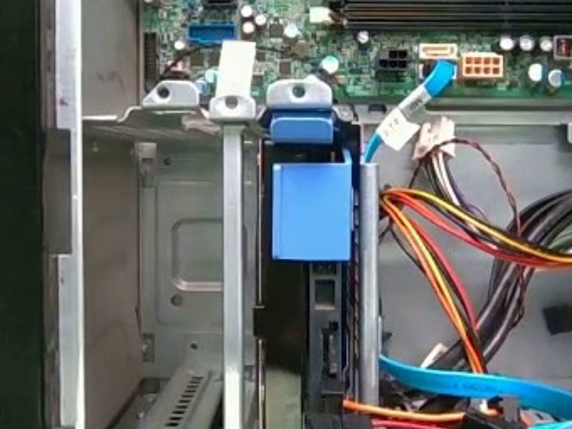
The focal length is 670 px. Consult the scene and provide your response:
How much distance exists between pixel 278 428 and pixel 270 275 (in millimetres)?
43

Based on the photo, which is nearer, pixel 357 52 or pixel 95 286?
pixel 95 286

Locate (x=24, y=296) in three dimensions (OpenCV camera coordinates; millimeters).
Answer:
(-65, 20, 167)

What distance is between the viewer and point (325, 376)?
0.615 ft

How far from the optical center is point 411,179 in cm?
32.7

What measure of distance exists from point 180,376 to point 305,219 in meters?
0.175

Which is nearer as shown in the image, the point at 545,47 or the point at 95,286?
the point at 95,286

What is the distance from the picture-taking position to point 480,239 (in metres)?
0.259

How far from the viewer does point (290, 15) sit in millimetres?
314

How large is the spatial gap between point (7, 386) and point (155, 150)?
0.594 feet

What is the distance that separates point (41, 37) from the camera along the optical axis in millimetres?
164

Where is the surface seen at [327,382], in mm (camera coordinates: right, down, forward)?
(12, 47, 188)

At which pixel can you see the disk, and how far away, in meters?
(308, 281), 0.186 meters

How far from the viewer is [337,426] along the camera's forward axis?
0.506 ft

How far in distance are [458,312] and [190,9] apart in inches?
7.27

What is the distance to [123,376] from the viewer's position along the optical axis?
0.291m

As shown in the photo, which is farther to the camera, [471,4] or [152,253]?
[152,253]

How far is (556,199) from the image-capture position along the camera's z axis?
0.939 ft
